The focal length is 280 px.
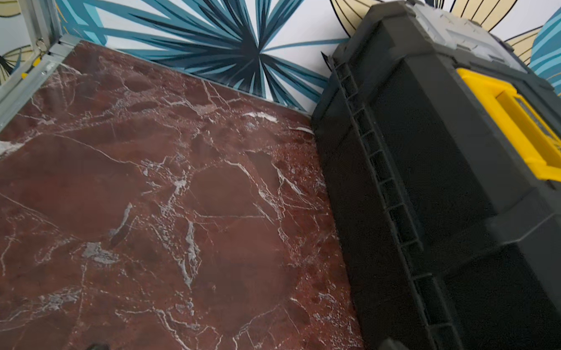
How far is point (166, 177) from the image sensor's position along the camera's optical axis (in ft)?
1.02

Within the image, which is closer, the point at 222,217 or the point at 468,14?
the point at 222,217

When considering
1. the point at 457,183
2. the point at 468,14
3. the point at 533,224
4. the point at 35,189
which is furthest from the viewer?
the point at 468,14

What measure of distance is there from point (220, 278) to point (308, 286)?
97mm

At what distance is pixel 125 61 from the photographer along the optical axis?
398 mm

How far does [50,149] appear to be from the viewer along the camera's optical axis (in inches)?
10.82

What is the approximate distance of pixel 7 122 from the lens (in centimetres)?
27.4

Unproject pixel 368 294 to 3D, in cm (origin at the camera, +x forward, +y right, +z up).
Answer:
(28.5, 8.5, -11.3)

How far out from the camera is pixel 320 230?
0.35 metres

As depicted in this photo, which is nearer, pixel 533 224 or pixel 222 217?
pixel 533 224

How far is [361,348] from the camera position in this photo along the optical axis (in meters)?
0.28

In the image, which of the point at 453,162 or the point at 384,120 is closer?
the point at 453,162

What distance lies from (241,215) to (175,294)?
0.11 metres

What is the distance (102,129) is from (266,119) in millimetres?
227

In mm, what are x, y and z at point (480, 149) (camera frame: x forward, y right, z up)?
(221, 139, 15)

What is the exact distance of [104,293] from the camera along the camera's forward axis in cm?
21.8

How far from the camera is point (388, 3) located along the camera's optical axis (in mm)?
348

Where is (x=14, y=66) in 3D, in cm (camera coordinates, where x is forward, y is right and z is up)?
(36.9, -38.6, 14.9)

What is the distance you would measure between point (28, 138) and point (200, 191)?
0.635 ft

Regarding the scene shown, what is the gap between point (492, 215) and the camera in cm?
19.7

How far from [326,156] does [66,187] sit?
0.32 metres

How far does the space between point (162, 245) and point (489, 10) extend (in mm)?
499

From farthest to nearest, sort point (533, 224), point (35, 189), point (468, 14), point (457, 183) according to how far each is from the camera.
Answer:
point (468, 14) → point (35, 189) → point (457, 183) → point (533, 224)
